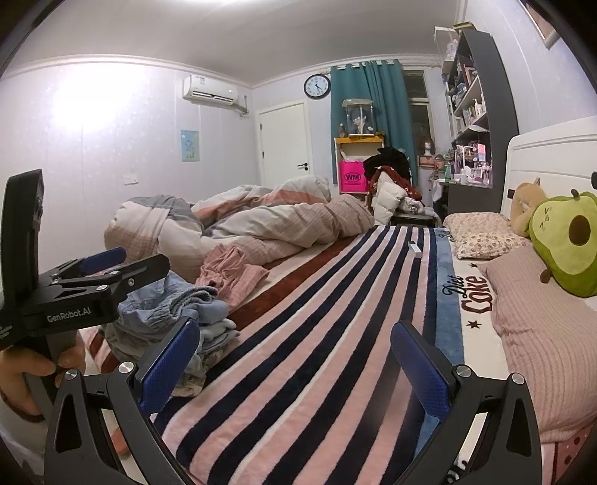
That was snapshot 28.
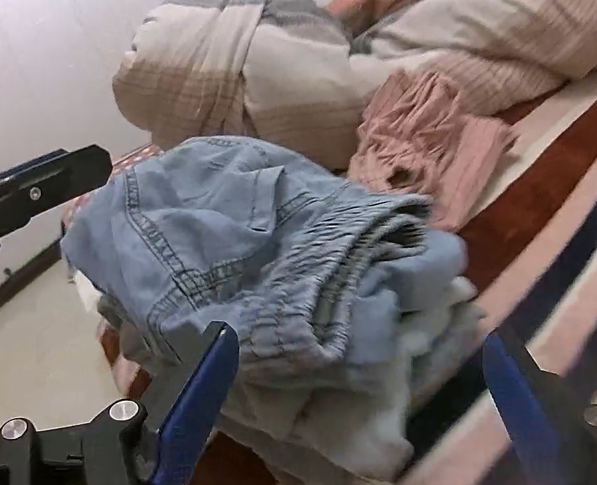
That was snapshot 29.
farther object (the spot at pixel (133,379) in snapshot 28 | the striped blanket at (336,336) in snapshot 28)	The striped blanket at (336,336) in snapshot 28
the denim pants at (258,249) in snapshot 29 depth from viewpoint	0.233 m
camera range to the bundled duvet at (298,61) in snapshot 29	0.507 m
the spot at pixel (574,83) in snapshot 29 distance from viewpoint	0.614 m
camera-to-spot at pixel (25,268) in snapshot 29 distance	1.833 m
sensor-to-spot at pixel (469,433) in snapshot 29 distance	0.244 m
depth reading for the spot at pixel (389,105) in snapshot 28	2.251 m
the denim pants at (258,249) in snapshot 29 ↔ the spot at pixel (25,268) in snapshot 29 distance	2.156 m
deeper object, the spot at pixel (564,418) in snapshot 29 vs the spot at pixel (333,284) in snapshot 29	The spot at pixel (333,284) in snapshot 29
